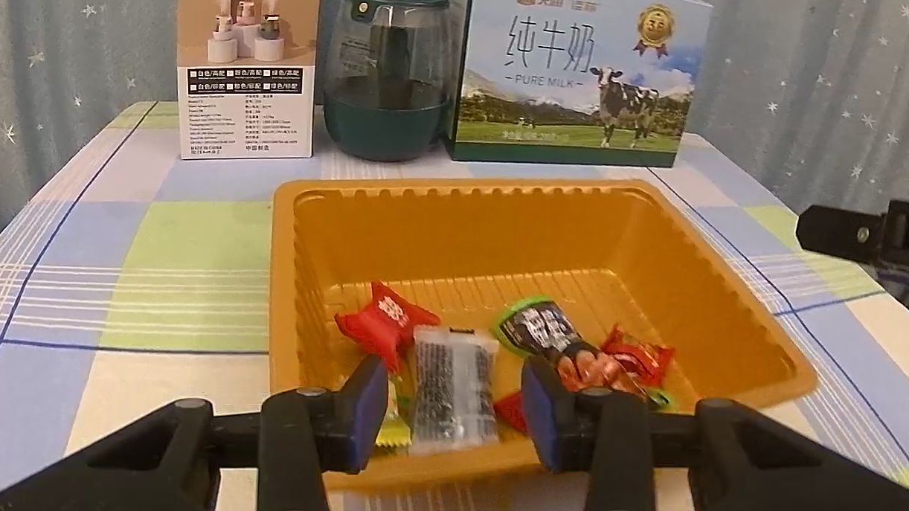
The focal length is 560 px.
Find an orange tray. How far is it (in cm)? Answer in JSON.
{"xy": [465, 249], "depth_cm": 38.2}
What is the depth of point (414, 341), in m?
0.313
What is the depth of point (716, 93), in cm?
83.3
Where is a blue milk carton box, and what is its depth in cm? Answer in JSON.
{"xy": [576, 68], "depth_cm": 54.6}
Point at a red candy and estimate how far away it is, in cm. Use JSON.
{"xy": [382, 326], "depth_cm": 29.9}
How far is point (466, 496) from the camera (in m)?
0.248
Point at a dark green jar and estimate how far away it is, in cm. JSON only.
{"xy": [390, 61], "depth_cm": 50.1}
